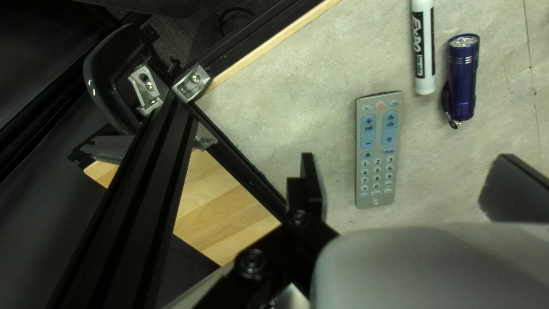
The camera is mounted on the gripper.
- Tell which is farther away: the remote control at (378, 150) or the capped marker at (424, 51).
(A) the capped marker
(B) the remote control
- (B) the remote control
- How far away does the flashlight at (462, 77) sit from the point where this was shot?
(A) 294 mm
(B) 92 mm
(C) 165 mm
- (A) 294 mm
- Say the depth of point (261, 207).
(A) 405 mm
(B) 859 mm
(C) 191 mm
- (A) 405 mm
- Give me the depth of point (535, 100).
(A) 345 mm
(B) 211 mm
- (A) 345 mm
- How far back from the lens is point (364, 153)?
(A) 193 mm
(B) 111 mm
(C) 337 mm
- (C) 337 mm
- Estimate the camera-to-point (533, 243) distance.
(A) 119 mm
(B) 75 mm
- (B) 75 mm
